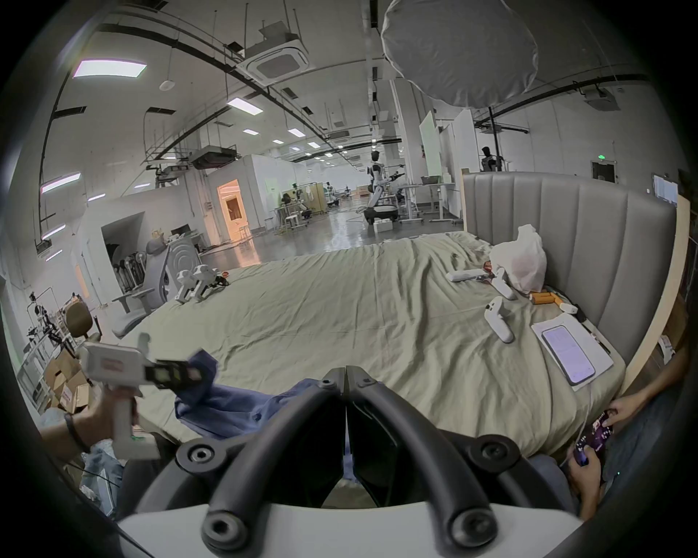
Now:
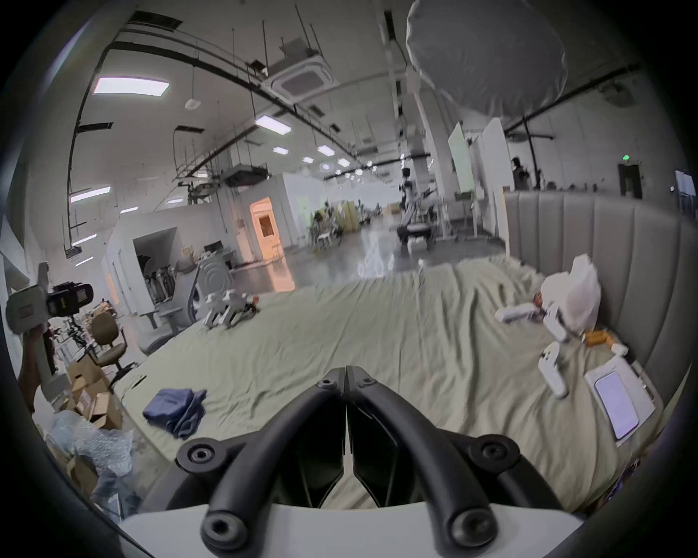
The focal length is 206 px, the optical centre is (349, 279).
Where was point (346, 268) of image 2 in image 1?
[313, 248]
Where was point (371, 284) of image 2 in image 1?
[334, 256]
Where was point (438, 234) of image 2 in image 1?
[405, 216]
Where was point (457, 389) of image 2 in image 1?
[406, 333]
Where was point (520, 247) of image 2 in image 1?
[476, 224]
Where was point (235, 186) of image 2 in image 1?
[203, 168]
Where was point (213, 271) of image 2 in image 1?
[182, 253]
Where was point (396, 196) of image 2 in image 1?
[365, 179]
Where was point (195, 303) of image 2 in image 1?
[166, 286]
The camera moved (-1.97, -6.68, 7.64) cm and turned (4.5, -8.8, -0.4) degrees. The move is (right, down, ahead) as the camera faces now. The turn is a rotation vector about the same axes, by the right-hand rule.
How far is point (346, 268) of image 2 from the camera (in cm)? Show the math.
In image 1: (313, 248)
Lens distortion: small
With the camera's turn undone = (313, 248) rotated by (-4.5, 8.8, 0.4) degrees = (345, 265)
Disparity in y = 265 - 268 = -3 px, too small to triangulate
Estimated depth ≈ 355.3 cm
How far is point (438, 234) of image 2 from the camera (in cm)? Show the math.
In image 1: (405, 216)
Lens distortion: too large to triangulate
Estimated depth ≈ 396.9 cm
